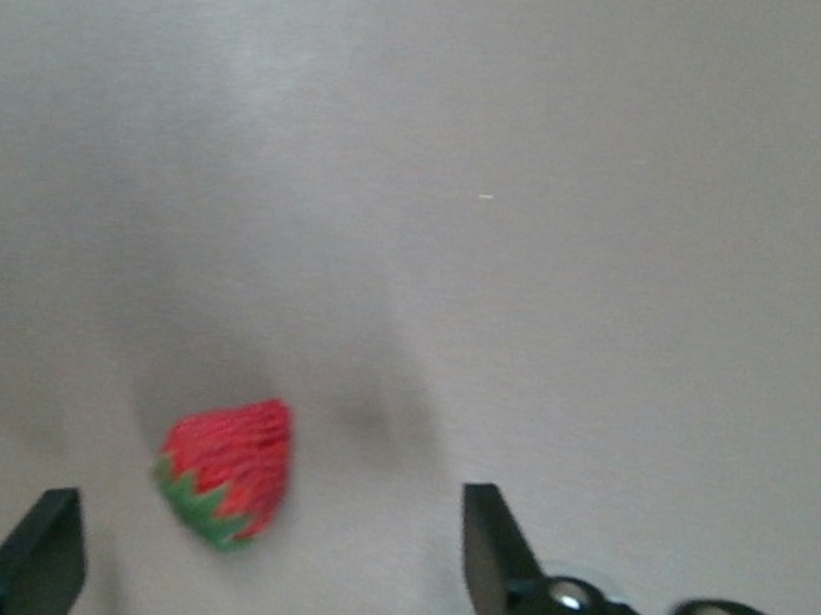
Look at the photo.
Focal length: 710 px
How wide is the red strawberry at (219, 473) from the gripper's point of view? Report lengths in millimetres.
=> About 30 millimetres
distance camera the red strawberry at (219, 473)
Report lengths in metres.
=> About 0.163 metres
